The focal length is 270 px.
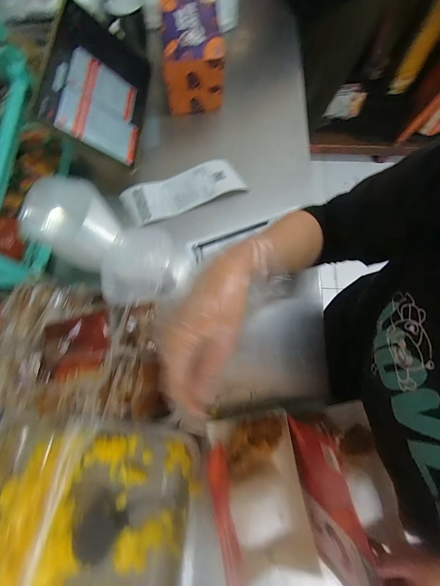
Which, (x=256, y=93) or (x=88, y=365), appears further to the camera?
(x=256, y=93)

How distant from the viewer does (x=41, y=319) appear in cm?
38.0

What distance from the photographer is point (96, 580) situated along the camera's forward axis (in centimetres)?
39.1

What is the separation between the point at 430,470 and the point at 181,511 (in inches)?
12.30

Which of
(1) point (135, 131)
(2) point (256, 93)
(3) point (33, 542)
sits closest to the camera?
(3) point (33, 542)

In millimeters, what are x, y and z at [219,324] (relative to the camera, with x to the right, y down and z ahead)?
(-2, 24, 236)

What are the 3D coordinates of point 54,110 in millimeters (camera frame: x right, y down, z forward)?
(-249, -278, 357)

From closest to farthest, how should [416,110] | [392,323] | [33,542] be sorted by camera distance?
[392,323], [33,542], [416,110]

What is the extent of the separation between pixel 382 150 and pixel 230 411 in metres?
1.667

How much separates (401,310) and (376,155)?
1.626 metres

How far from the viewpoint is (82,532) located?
1.236ft

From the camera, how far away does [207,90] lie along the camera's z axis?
495 mm

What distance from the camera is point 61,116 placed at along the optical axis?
36.3cm

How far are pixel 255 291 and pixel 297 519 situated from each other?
32.2 centimetres

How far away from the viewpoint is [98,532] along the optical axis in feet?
1.256

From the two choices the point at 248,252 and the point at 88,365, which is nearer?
the point at 248,252

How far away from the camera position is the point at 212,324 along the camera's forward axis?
0.234 metres

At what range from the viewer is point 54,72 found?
1.158 ft

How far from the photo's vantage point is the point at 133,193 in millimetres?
486

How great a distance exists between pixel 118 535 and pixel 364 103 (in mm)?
1926

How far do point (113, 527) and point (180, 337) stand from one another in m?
0.342

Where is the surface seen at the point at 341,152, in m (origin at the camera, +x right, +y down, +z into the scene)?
(0.668, -0.797, 1.460)

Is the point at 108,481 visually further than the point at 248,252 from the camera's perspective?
Yes
